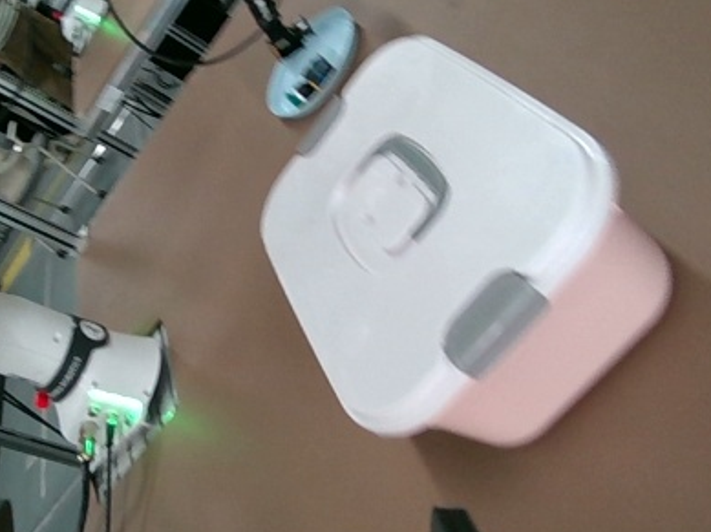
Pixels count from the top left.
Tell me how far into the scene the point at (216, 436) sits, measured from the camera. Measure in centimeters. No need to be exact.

86cm

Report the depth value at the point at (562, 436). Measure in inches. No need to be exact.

21in

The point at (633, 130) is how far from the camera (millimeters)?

613mm

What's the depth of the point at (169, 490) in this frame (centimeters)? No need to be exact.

89cm

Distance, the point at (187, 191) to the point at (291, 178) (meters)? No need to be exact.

0.63m

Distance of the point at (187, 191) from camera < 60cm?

No

